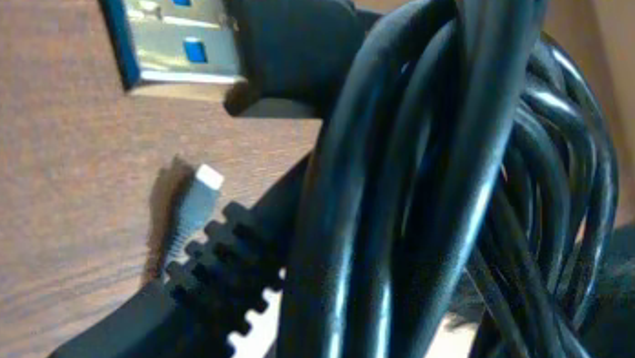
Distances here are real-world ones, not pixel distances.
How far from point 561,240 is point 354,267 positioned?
2.82 inches

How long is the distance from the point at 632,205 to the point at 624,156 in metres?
0.07

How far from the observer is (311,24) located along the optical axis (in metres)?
0.10

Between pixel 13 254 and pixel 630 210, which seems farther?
pixel 630 210

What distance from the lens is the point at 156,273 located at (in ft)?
1.03

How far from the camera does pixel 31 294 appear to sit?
0.897 feet

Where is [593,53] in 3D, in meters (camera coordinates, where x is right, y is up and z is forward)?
(0.396, 0.179, 0.818)

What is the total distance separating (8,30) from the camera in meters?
0.28

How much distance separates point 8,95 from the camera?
10.96 inches

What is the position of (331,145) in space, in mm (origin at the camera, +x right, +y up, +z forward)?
(2, 4, 77)

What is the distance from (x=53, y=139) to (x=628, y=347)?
0.862ft

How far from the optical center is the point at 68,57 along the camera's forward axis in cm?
30.0

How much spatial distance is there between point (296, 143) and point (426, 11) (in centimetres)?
30.7

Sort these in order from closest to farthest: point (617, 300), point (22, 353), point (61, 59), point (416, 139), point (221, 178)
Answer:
point (416, 139), point (617, 300), point (22, 353), point (61, 59), point (221, 178)

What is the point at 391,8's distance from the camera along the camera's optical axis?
49.4cm

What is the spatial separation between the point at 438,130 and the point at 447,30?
1.7cm

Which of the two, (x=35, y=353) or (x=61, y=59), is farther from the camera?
(x=61, y=59)

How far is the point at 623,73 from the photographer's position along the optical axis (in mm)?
869

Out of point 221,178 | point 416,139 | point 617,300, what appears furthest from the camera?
point 221,178

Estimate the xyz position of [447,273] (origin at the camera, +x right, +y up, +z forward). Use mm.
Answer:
(17, -12, 75)

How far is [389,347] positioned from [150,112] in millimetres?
279

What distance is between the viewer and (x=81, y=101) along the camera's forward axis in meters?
0.30

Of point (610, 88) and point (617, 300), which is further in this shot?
point (610, 88)
